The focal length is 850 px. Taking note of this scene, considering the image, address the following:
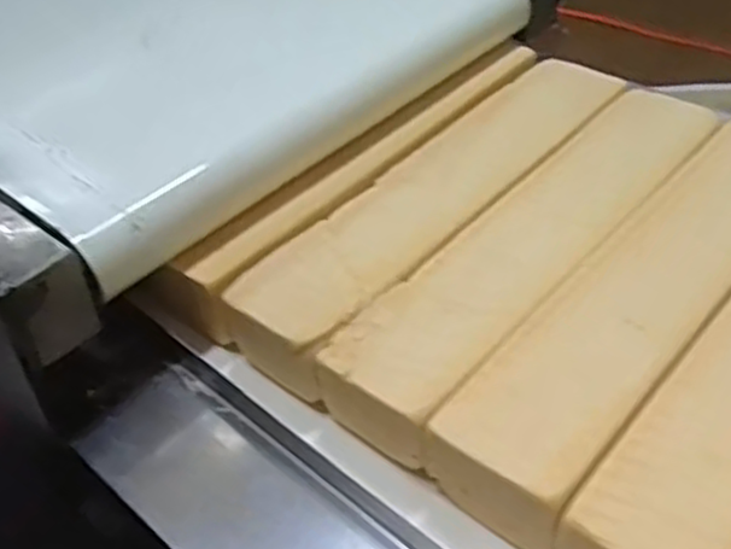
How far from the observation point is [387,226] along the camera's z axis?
54.4cm

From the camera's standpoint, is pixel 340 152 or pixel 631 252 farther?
pixel 340 152

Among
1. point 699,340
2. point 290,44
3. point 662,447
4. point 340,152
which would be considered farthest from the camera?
point 290,44

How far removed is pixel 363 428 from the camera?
0.484 metres

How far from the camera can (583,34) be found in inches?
100.12

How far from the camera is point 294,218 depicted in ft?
1.816

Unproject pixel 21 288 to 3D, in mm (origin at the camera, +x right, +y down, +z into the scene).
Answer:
(-181, 8, 445)

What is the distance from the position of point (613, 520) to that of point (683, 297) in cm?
15.7

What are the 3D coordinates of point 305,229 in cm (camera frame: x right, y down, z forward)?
(-3.8, -2.9, 54.4)

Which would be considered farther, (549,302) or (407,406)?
(549,302)

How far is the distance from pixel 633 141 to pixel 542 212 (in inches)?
4.24

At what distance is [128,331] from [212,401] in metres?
0.071

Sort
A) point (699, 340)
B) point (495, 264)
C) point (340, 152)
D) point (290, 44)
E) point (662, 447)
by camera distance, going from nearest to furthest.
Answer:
1. point (662, 447)
2. point (699, 340)
3. point (495, 264)
4. point (340, 152)
5. point (290, 44)

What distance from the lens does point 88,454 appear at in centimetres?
48.8

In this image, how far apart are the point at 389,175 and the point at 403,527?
24.8cm

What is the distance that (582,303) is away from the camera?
18.92 inches

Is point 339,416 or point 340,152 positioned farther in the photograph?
point 340,152

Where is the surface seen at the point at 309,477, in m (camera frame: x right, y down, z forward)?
(-0.031, 0.112, 0.470)

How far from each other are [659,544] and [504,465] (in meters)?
0.075

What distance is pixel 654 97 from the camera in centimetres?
64.3

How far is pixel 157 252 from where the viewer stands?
1.674ft

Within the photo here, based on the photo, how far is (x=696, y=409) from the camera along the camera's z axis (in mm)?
420

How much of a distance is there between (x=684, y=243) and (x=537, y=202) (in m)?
0.096
